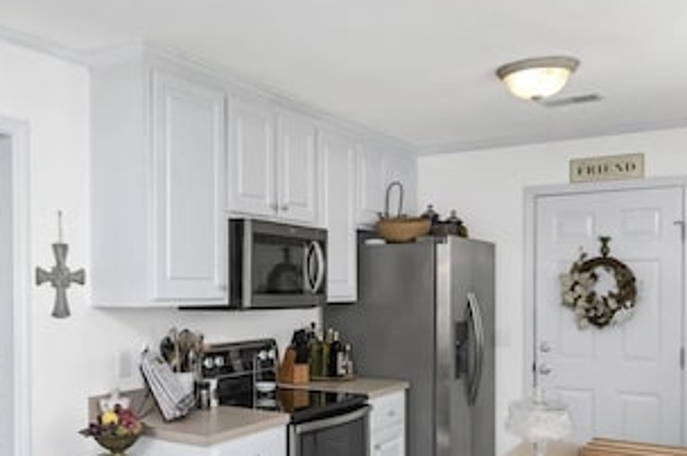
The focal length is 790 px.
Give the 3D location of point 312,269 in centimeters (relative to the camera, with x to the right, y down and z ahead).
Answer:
(-17, 22, 416)

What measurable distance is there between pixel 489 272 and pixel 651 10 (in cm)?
232

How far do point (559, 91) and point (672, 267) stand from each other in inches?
59.4

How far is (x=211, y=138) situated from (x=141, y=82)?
1.52 feet

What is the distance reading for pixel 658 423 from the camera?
483cm

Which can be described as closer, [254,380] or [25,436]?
[25,436]

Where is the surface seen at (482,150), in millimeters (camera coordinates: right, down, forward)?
(872, -488, 5393)

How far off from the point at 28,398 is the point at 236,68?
65.3 inches

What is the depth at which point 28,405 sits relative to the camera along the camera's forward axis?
282 cm

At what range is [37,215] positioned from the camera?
115 inches

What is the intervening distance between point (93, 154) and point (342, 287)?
1831mm

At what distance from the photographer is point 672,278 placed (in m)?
4.87

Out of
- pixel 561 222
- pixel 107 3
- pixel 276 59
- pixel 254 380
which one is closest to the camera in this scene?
pixel 107 3

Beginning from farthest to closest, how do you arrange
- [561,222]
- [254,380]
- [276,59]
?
[561,222], [254,380], [276,59]

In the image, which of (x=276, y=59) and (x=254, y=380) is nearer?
(x=276, y=59)

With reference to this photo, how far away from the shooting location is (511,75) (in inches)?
142

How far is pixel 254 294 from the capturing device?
12.0ft

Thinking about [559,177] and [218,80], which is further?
[559,177]

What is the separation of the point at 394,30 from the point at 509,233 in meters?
2.46

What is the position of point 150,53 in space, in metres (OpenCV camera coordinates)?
(-0.77, -0.69, 3.11)

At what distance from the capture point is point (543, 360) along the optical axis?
16.9 ft

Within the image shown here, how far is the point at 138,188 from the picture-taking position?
3073 millimetres

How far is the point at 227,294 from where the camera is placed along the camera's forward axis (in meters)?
3.52
